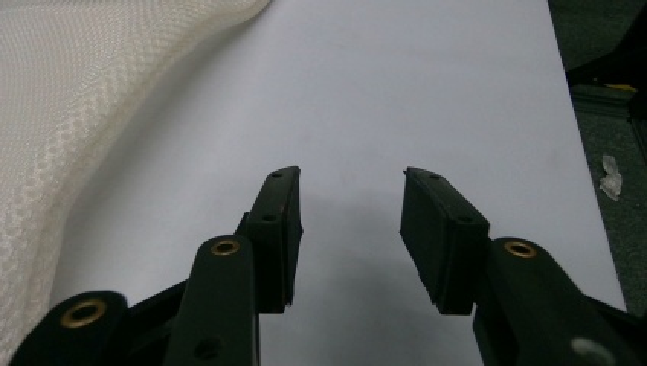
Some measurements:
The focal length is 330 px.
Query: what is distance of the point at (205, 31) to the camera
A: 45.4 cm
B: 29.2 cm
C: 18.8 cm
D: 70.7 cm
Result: C
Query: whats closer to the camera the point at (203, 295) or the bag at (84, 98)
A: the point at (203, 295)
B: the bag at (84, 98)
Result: A
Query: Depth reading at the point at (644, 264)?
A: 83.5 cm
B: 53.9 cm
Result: A
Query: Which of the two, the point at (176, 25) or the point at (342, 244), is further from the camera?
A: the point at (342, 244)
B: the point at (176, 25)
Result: B
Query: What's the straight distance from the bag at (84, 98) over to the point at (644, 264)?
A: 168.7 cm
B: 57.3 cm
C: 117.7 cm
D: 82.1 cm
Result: C
